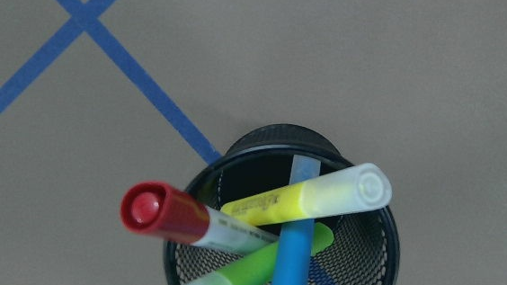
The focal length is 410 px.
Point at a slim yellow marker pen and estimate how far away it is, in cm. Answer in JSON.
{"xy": [358, 188], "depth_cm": 13.6}
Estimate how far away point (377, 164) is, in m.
0.249
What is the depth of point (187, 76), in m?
0.240
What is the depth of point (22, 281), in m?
0.262
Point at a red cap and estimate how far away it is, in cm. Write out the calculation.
Location: (155, 209)
Endpoints: (160, 236), (171, 186)
Size in the image = √((171 - 160)² + (236 - 186)²) = 51 px
Real size ≈ 1.6 cm
Distance = focal length · real size / size in the image = 410 · 1.6 / 51 = 12.9 cm
